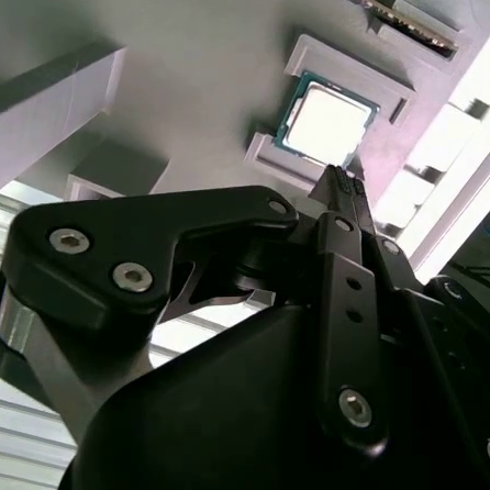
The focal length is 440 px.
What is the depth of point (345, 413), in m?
0.063
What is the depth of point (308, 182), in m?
0.214
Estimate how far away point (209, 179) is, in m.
0.227
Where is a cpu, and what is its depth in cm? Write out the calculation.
Position in the image: (323, 126)
Opposite edges: (288, 106), (359, 141)
Apparent size = √((359 - 288)² + (141 - 106)²) = 79 px
Real size ≈ 3.6 cm
Depth = focal length · real size / apparent size = 440 · 3.6 / 79 = 20.1 cm
